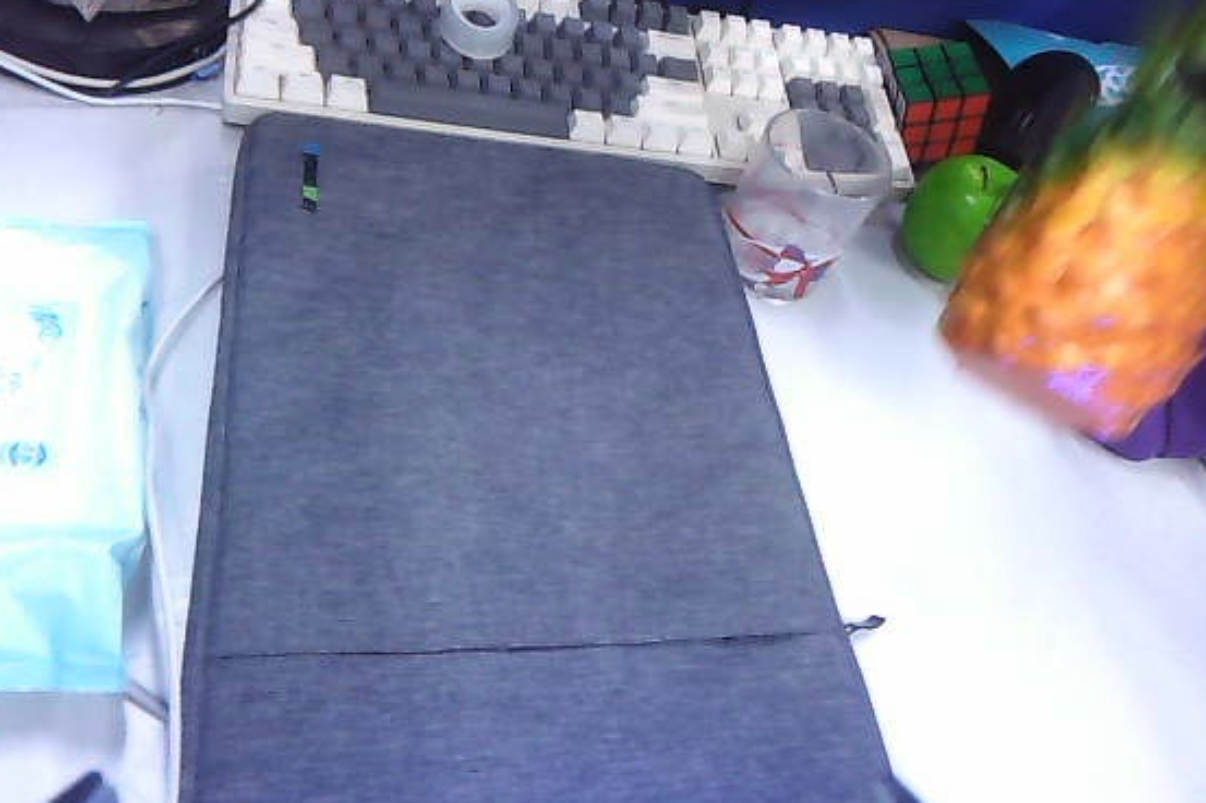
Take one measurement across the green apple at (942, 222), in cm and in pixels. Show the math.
Actual span ≈ 7.9 cm
Endpoints: (917, 264), (982, 156)
Span in the image = √((982 − 917)² + (264 − 156)²) = 126 px
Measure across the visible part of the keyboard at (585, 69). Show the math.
Actual span ≈ 42.9 cm
Endpoints: (233, 26), (889, 107)
Span in the image = √((889 − 233)² + (107 − 26)²) = 661 px
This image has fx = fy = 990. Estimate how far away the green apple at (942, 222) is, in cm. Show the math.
Distance from the camera = focal length × actual span ÷ span in the image = 990 × 7.9 ÷ 126 = 62.1 cm
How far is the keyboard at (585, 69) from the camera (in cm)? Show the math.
Distance from the camera = focal length × actual span ÷ span in the image = 990 × 42.9 ÷ 661 = 64.3 cm
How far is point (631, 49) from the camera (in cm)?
64.2
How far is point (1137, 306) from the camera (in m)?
0.39
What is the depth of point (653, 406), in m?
0.50
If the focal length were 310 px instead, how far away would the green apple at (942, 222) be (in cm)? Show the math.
Distance from the camera = focal length × actual span ÷ span in the image = 310 × 7.9 ÷ 126 = 19.4 cm
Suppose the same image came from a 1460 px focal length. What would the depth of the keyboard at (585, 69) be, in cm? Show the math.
Distance from the camera = focal length × actual span ÷ span in the image = 1460 × 42.9 ÷ 661 = 94.8 cm
